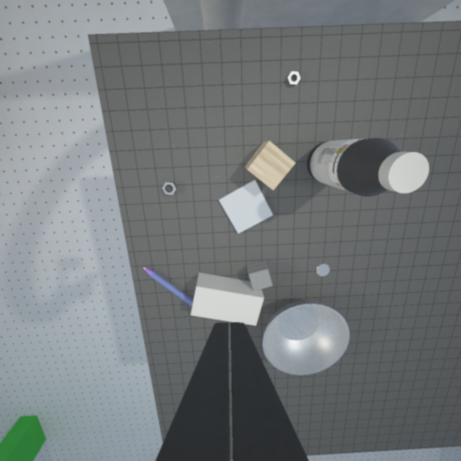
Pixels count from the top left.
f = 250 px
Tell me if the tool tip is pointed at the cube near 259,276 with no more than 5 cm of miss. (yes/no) No
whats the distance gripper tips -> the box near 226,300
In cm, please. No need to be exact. Approx. 23 cm
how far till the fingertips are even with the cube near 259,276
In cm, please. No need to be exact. Approx. 22 cm
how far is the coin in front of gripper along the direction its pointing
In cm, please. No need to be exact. Approx. 24 cm
